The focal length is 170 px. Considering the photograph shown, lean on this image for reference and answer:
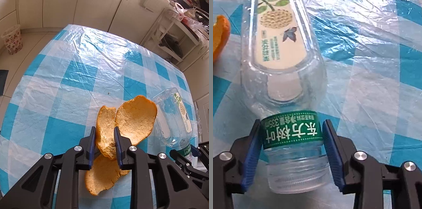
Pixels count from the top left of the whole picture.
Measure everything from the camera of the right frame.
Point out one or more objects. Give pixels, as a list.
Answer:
- empty clear plastic bottle (282,53)

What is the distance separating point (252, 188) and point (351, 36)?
7.10 inches

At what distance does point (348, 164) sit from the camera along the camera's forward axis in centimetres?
8.1

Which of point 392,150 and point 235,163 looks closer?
point 235,163

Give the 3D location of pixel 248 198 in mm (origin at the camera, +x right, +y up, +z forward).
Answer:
(-53, -79, 114)

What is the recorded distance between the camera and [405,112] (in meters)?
0.15

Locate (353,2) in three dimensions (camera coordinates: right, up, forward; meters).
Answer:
(0.054, 0.138, 0.198)

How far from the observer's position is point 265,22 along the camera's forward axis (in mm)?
105

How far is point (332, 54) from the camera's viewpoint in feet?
0.55

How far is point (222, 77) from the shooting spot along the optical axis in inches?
5.78

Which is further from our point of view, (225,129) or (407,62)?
(407,62)

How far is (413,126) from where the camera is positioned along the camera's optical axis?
148 mm

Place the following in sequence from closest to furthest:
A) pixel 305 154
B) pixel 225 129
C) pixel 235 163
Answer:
pixel 235 163 < pixel 305 154 < pixel 225 129

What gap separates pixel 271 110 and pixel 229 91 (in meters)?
0.07

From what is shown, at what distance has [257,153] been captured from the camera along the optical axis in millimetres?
95

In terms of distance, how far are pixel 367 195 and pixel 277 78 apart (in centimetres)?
7.9

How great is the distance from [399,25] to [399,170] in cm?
19.1

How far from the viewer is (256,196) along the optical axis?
4.55 inches
